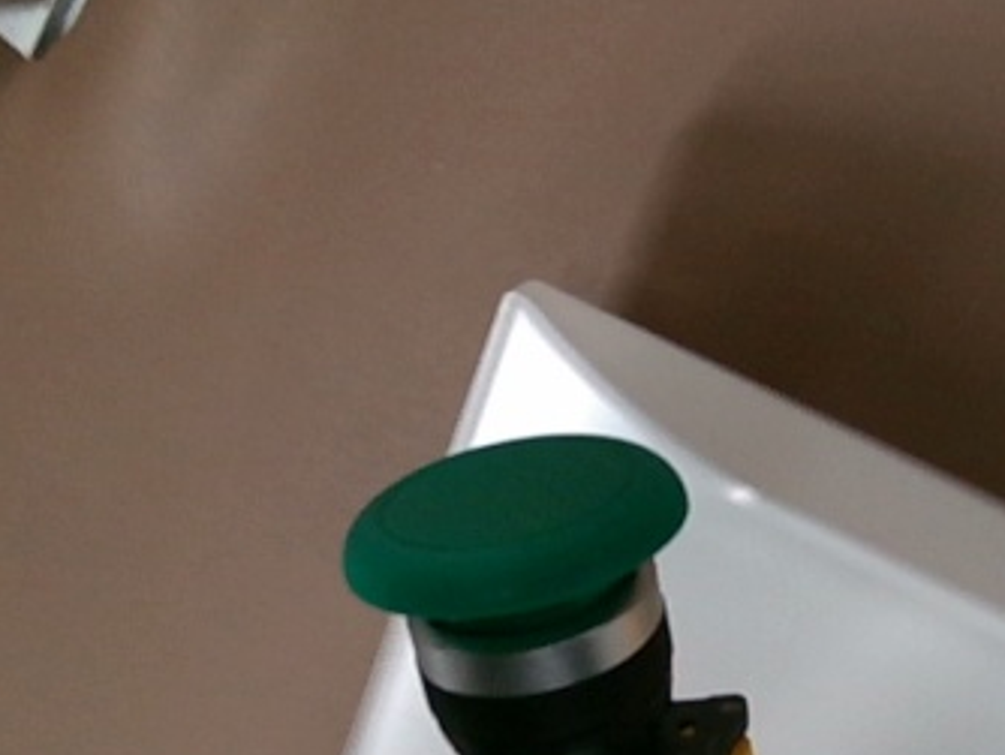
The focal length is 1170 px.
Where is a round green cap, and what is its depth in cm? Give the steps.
Position in the image: (507, 533)
Opposite edges: (350, 533), (672, 533)
Apparent size = 672 − 350 = 322 px
True size ≈ 3.5 cm
Distance = focal length × true size ÷ apparent size = 1170 × 3.5 ÷ 322 = 12.7 cm
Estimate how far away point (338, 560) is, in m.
0.47
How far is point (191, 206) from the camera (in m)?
0.41
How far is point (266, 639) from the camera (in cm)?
50.4
